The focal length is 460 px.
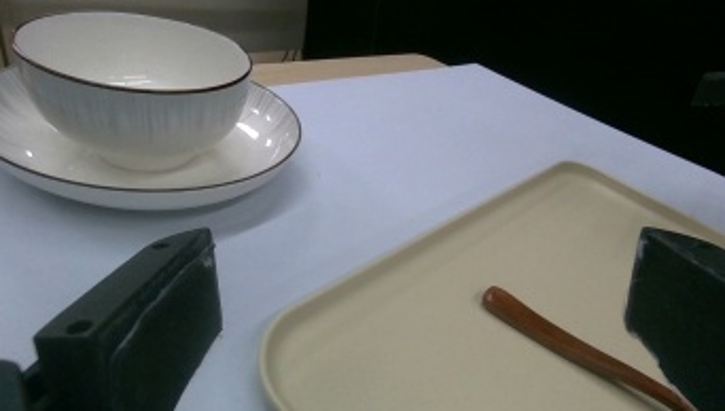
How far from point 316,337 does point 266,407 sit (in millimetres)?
38

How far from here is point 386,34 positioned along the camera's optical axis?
163.0 centimetres

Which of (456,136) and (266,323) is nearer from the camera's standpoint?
(266,323)

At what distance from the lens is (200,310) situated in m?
0.080

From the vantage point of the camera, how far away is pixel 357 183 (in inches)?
13.13

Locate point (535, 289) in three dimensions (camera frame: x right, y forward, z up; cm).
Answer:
(10.5, 27.6, -5.1)

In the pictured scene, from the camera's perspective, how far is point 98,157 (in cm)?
27.2

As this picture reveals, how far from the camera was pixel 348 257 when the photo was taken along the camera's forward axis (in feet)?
0.870

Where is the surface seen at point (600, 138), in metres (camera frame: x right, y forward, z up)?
(0.293, 0.557, 0.082)

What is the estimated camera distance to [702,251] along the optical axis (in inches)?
2.93

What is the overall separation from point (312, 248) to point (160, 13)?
1517mm

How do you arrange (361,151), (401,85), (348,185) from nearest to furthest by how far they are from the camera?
1. (348,185)
2. (361,151)
3. (401,85)

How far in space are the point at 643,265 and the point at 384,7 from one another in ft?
5.472

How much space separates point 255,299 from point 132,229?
78 mm

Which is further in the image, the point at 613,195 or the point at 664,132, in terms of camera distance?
the point at 664,132

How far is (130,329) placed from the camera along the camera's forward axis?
60mm

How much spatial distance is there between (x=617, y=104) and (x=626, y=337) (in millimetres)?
1044

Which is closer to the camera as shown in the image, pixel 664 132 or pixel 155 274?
pixel 155 274

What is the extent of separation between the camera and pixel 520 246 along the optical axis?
1.016ft

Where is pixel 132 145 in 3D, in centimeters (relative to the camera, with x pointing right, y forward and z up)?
(-11.5, 23.4, 3.0)

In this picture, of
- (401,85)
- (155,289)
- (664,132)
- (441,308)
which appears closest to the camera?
(155,289)

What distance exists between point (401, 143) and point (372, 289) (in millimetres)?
198

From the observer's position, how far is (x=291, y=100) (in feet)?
1.398
